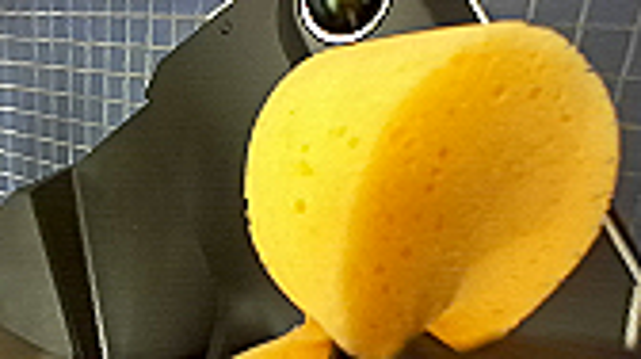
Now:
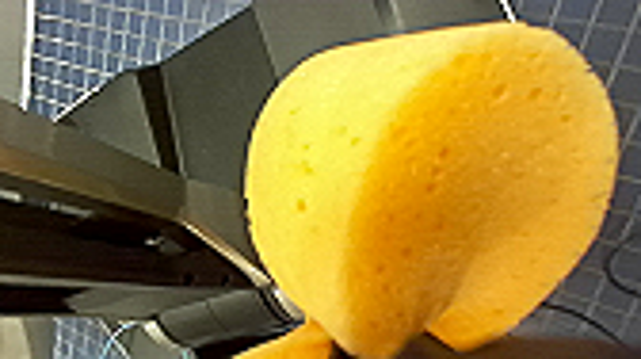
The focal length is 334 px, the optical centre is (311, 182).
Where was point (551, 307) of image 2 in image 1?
out of view
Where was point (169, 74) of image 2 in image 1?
[80, 182]
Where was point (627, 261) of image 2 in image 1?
out of view
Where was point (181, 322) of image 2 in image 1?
out of view
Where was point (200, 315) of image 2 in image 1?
out of view
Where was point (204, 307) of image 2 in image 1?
out of view
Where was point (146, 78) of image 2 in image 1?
[47, 194]
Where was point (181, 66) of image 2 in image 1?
[91, 172]
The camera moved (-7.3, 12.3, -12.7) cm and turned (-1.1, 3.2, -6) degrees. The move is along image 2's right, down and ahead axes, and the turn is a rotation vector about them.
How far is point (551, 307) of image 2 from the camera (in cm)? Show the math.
In image 1: out of view, so can't triangulate
Depth by eye ≈ 57.2 cm
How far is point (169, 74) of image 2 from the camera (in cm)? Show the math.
In image 1: (80, 182)
Lens distortion: small
Corrected for the turn = (80, 182) rotated by (1.1, -3.2, 6) degrees = (53, 149)
Disparity in x = 53 - 169 = -116 px
Pixels from centre = 53 - 311 = -258 px
Depth = (focal length × move right - pixels from centre × move ahead) / disparity = (334 × (-7.3) - (-258) × (-12.7)) / (-116) = (-2438.2 - 3276.6) / (-116) = -5714.8 / (-116) = 49.3 cm
